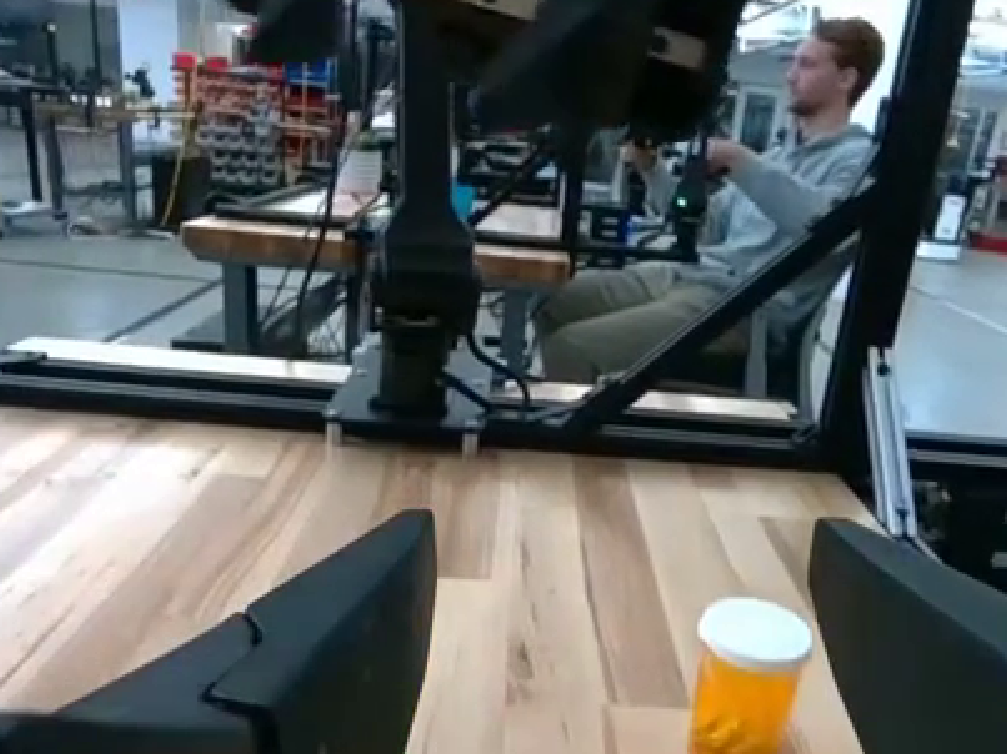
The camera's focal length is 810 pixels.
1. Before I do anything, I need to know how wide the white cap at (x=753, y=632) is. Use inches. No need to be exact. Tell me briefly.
Just about 2 inches.
